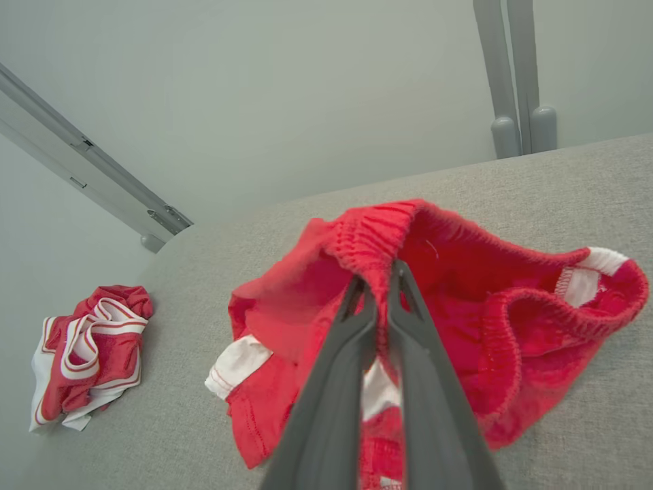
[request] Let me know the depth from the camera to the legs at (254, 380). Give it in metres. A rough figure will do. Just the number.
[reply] 0.28
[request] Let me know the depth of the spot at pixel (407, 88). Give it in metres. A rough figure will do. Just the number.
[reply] 0.57
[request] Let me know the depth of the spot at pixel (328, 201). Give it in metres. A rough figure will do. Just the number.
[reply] 0.46
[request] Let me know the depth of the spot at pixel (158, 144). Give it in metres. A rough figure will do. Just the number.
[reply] 0.89
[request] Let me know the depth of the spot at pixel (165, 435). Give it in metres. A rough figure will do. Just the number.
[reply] 0.33
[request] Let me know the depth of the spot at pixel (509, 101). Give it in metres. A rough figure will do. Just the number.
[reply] 0.54
